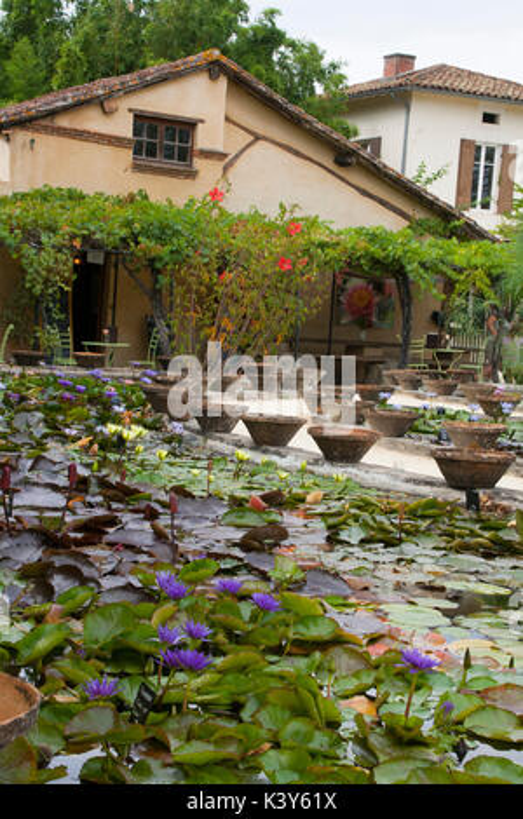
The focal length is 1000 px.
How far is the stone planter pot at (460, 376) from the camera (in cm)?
1432.4
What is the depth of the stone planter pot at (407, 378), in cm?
1306.2
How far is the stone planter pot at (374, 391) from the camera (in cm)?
1023.4
